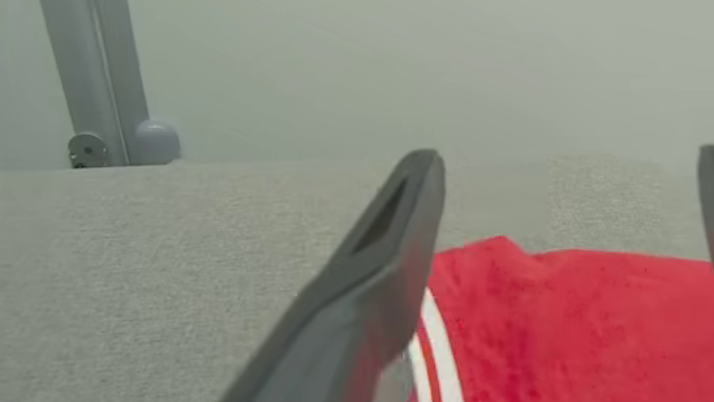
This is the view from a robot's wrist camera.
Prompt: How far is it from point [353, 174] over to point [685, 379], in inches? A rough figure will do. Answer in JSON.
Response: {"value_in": 11}

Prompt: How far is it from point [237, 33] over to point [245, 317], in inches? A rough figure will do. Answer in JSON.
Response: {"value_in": 18}

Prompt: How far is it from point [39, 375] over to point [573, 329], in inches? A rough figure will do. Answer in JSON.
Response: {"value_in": 9}

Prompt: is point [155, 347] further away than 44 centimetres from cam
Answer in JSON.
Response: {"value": false}

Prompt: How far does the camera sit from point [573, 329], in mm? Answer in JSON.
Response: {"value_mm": 226}

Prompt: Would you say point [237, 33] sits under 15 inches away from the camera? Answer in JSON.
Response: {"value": false}

